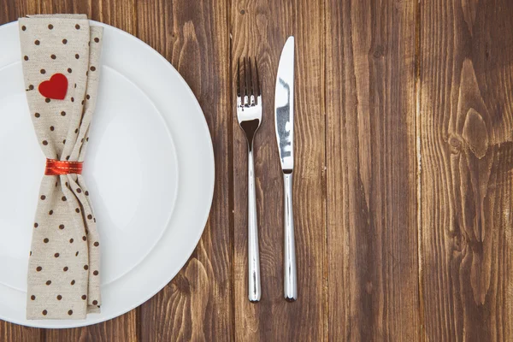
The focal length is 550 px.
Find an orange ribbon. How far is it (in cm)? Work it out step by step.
Location: (62, 168)
Edges: (44, 169), (81, 168)
Span in the image = sqrt((81 - 44)^2 + (169 - 168)^2) = 37 px
Physical span ≈ 3.1 cm
Depth = focal length * physical span / span in the image = 550 * 3.1 / 37 = 46.1 cm
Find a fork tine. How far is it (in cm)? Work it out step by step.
Location: (245, 83)
Edges: (244, 57), (245, 105)
Span in the image = sqrt((245 - 244)^2 + (105 - 57)^2) = 48 px
Physical span ≈ 4.2 cm
Depth = focal length * physical span / span in the image = 550 * 4.2 / 48 = 48.1 cm
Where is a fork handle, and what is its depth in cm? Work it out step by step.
Location: (251, 233)
Edges: (250, 143), (255, 300)
Span in the image = sqrt((255 - 250)^2 + (300 - 143)^2) = 157 px
Physical span ≈ 13.8 cm
Depth = focal length * physical span / span in the image = 550 * 13.8 / 157 = 48.3 cm
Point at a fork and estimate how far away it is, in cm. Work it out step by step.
Location: (250, 127)
Edges: (249, 59), (256, 300)
Span in the image = sqrt((256 - 249)^2 + (300 - 59)^2) = 241 px
Physical span ≈ 21.3 cm
Depth = focal length * physical span / span in the image = 550 * 21.3 / 241 = 48.6 cm
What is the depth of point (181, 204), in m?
0.478
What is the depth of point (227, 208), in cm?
49.5
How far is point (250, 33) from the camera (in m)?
0.495
